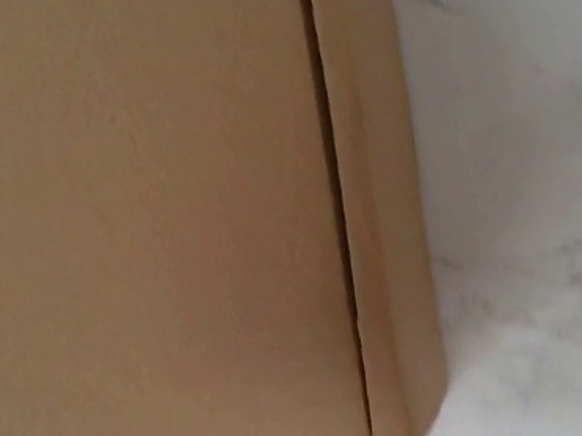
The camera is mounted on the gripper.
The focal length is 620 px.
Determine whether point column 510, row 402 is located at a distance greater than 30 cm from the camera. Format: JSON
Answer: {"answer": false}
